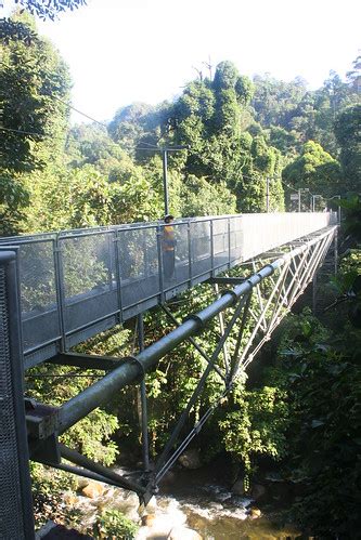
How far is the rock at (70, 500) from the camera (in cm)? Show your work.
Edge pixels: (70, 491), (70, 506)
True size ≈ 30.5 cm
Size in pixels = 506 - 491 = 15 px
Focal length ≈ 470 px
Distance from the camera = focal length * true size / size in pixels = 470 * 30.5 / 15 = 955.7 cm
